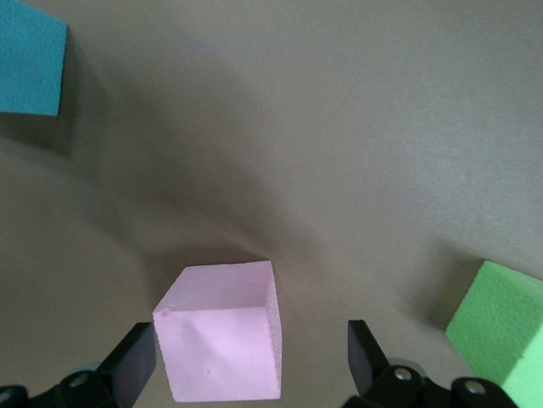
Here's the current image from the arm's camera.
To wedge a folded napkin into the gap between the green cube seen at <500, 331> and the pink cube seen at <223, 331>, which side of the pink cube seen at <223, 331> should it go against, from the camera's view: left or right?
right

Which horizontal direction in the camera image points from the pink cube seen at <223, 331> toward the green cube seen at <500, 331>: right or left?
right

